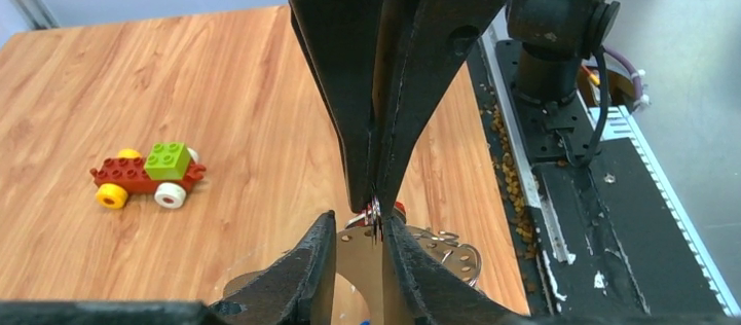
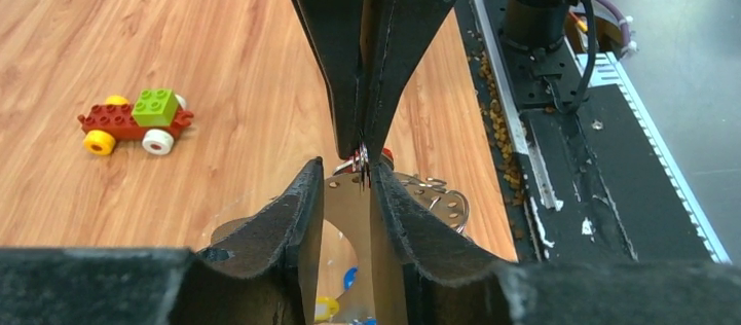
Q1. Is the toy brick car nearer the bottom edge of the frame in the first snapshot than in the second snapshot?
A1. Yes.

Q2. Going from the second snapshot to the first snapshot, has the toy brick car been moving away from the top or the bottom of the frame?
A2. The top.

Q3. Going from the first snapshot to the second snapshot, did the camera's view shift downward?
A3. Yes.

